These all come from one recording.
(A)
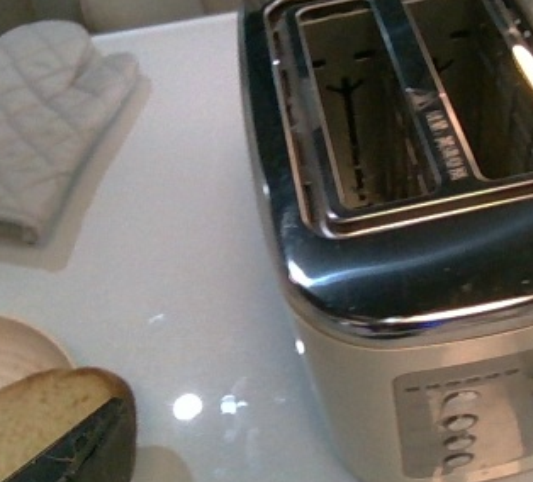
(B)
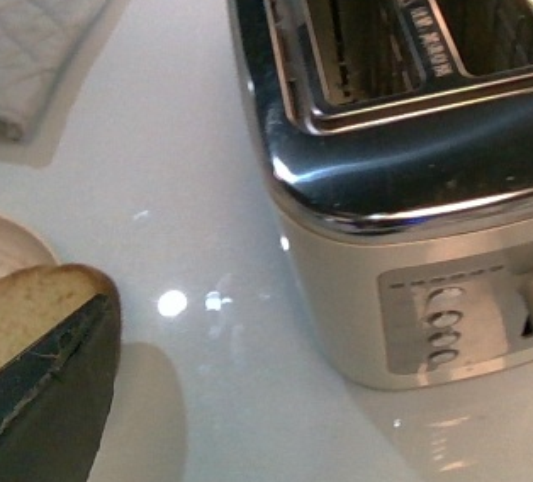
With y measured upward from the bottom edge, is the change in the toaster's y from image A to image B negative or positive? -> positive
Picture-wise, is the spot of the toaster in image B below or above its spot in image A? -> above
